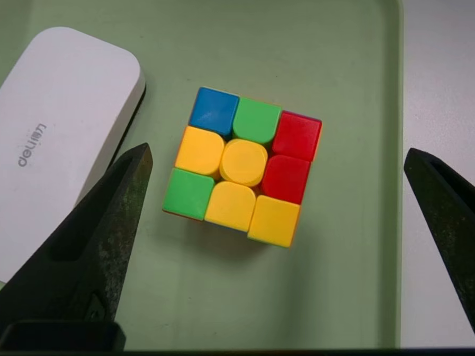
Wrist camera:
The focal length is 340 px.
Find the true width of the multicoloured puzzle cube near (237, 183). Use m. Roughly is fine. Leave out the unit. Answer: 0.05
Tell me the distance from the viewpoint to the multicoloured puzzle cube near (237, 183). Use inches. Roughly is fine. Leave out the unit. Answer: 6
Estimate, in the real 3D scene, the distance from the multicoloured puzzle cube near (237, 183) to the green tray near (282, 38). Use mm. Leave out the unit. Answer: 111
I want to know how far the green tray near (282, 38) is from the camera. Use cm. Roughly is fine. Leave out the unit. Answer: 21
